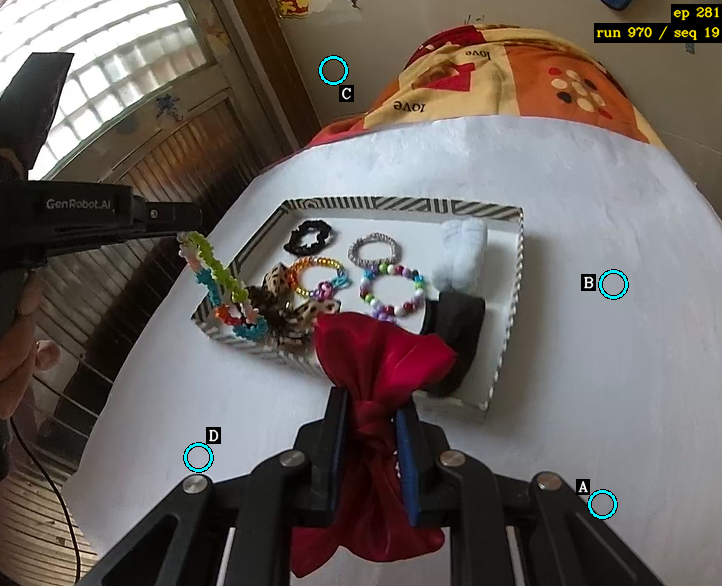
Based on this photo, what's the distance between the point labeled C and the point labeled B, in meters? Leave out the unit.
0.805

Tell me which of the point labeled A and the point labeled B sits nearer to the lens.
point labeled A

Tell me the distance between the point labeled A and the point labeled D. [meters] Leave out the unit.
0.353

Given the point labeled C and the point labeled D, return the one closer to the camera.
point labeled D

